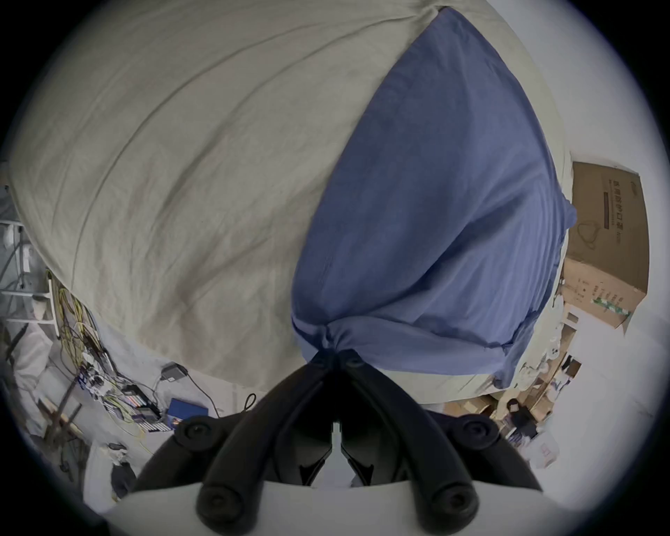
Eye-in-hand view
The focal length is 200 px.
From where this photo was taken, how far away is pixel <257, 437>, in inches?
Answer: Looks like 1.6 in.
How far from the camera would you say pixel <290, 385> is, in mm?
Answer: I'd say 71 mm.
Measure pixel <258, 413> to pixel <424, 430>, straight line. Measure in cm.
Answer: They're about 5.4 cm apart.
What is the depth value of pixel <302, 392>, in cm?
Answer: The depth is 6.8 cm.
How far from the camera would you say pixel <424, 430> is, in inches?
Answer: Its depth is about 1.7 in.
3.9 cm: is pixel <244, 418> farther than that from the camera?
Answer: Yes.
